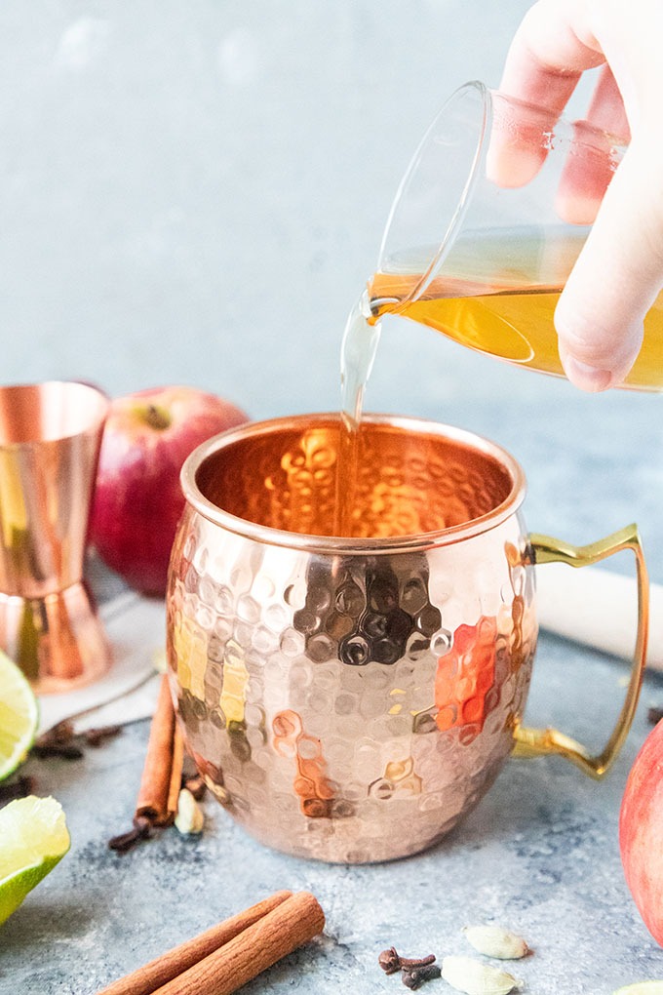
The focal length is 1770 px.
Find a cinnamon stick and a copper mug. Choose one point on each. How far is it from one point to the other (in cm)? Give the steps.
Cinnamon stick: pixel (156, 775), depth ≈ 47.6 cm
Copper mug: pixel (362, 633), depth ≈ 40.9 cm
Gap across the image ≈ 6.9 cm
Depth gap = 47.6 - 40.9 = 6.7 cm
Straight-line distance = sqrt(gap across the image^2 + depth gap^2) = sqrt(6.9^2 + 6.7^2) = 9.6 cm
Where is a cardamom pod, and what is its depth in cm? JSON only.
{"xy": [496, 942], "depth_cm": 41.9}
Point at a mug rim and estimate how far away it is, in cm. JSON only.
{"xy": [341, 540], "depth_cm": 40.7}
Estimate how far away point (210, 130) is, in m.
0.802
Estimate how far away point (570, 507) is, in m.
0.681
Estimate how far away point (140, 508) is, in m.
0.597
